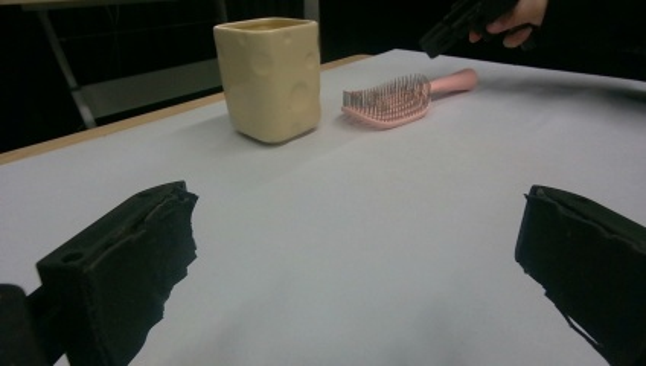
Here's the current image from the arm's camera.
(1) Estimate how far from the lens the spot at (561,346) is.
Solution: 15.6 cm.
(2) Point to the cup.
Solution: (268,81)
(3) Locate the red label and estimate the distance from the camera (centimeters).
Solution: No red label in view.
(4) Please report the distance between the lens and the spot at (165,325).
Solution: 17.2 cm.
